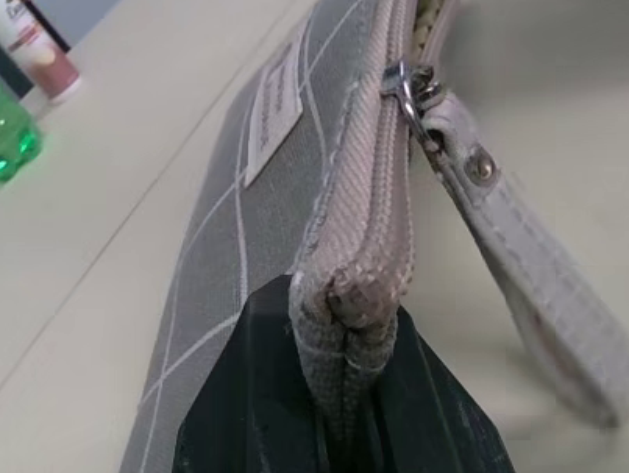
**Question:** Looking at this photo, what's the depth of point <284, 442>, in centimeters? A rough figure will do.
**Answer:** 6

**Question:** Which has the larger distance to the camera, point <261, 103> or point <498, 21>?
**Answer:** point <498, 21>

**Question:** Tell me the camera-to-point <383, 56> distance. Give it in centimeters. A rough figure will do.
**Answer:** 10

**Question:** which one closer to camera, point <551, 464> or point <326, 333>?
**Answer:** point <326, 333>

